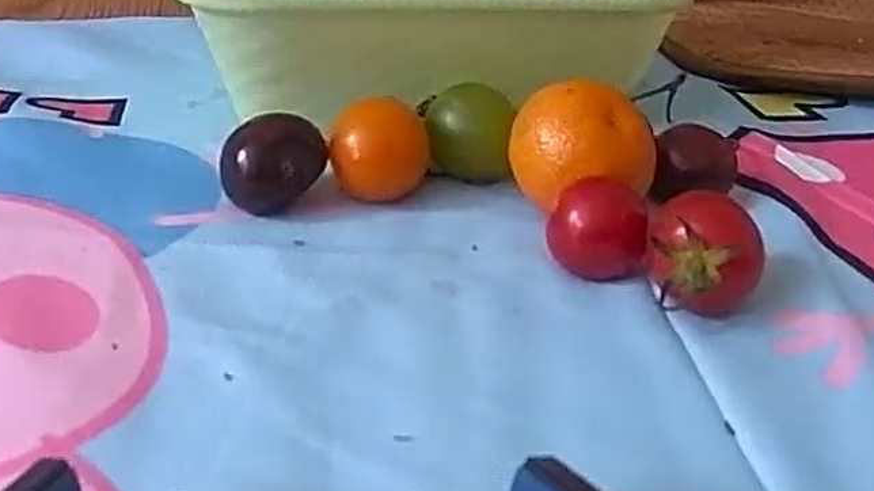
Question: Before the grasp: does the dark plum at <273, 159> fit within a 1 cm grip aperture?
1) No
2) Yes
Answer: 1) No

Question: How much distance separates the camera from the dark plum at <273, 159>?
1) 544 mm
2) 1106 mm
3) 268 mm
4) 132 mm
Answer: 3) 268 mm

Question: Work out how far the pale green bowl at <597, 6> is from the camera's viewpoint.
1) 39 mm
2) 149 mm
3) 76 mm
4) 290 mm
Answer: 4) 290 mm

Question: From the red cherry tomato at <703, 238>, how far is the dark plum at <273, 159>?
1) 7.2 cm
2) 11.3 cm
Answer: 2) 11.3 cm

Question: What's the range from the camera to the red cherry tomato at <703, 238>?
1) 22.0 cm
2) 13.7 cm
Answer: 1) 22.0 cm

